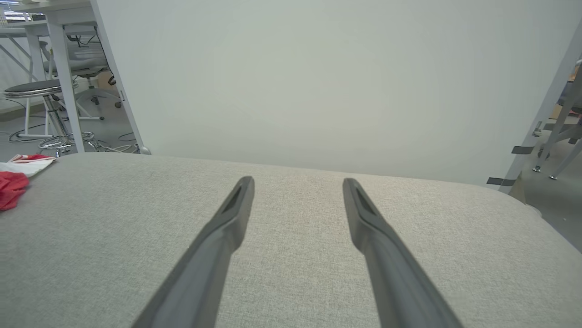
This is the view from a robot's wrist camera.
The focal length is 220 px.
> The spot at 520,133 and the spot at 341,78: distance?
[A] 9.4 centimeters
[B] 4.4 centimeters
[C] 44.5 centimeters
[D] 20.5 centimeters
C
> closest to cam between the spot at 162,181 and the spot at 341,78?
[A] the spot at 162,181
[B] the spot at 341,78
A
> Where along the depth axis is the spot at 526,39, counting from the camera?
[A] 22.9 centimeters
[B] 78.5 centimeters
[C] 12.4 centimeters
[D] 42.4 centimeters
D
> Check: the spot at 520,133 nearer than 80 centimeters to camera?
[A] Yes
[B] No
A
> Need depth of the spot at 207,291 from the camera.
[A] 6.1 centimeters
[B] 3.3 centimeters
A
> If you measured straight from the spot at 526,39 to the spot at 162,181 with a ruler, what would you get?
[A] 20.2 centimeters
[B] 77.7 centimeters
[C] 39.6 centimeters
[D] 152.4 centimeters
B
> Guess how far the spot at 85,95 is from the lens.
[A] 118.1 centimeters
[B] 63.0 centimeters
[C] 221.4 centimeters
C
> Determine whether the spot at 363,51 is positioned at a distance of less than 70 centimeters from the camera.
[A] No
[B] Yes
B
